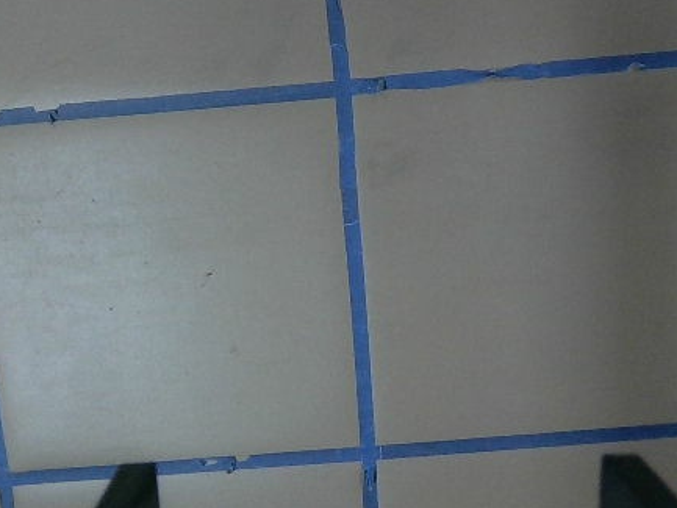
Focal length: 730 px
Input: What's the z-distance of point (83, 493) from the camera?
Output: Roughly 49.7 cm.
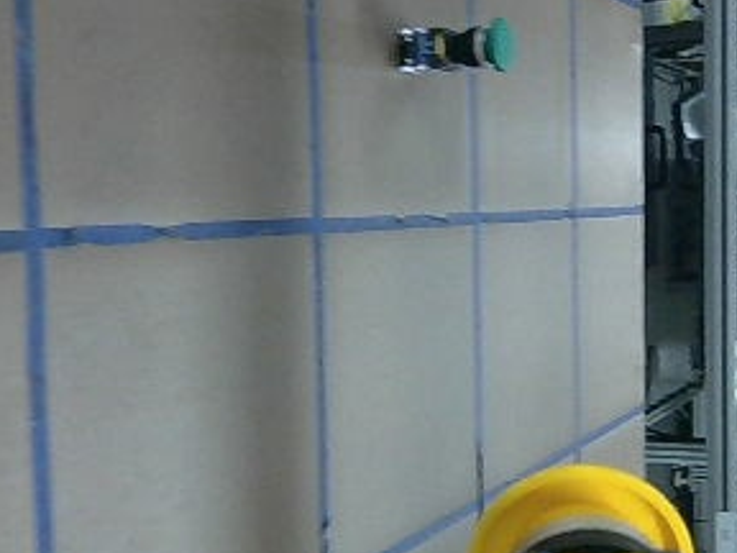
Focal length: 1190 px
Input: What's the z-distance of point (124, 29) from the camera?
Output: Roughly 62.1 cm.
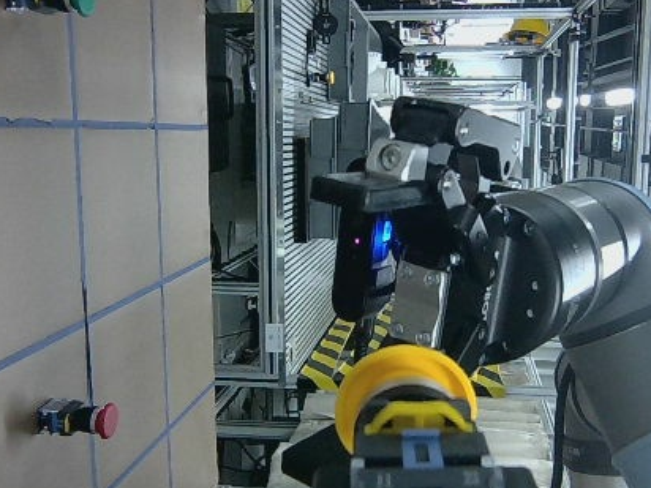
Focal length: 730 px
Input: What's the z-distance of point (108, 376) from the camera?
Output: Roughly 98.1 cm.
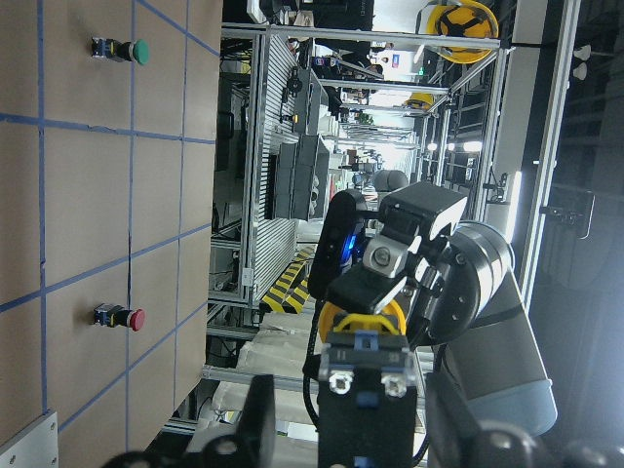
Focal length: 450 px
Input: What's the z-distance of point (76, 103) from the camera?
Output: Roughly 68.0 cm.
